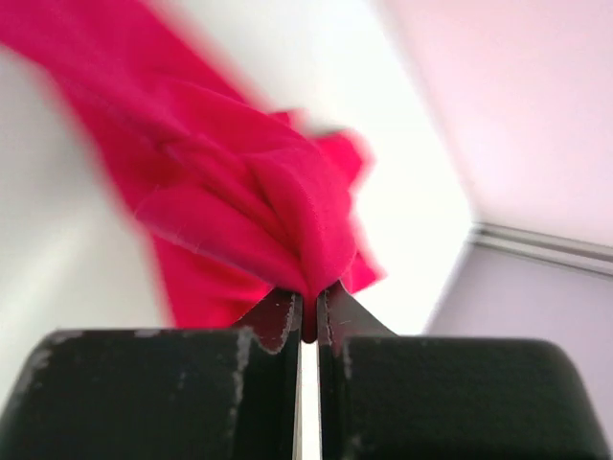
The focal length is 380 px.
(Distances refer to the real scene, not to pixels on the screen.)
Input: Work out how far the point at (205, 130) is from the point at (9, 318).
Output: About 136 millimeters
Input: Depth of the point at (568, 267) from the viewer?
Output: About 456 millimeters
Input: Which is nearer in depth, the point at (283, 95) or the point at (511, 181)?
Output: The point at (283, 95)
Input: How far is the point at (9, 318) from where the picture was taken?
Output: About 185 millimeters
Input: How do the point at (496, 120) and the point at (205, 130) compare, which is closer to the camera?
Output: The point at (205, 130)
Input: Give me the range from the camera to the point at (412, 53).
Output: About 328 millimeters
